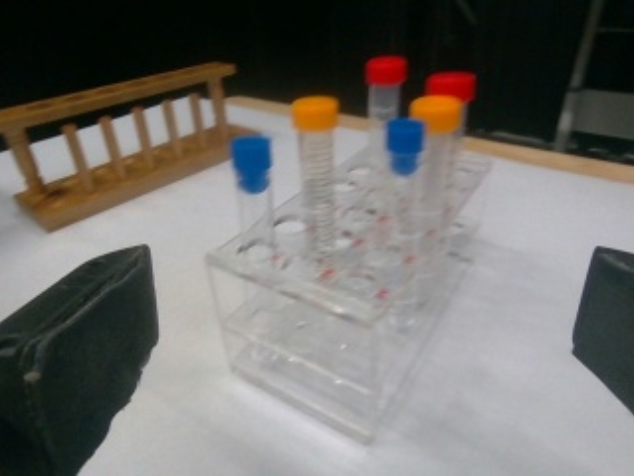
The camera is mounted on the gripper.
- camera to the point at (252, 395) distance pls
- Somewhere near 21 centimeters.
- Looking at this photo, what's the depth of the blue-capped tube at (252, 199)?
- Its depth is about 17 centimeters.
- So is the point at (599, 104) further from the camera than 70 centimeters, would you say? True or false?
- true
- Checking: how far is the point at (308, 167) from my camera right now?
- Close to 20 centimeters.
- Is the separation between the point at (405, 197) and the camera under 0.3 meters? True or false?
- true
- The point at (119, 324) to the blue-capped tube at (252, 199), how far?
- Around 10 centimeters, point to point.
